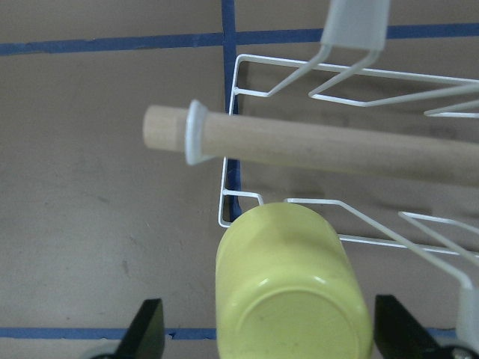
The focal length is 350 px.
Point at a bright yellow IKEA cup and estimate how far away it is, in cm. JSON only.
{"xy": [290, 302], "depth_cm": 12.1}
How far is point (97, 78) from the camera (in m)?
0.28
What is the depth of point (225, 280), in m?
0.14
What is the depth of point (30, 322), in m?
0.30
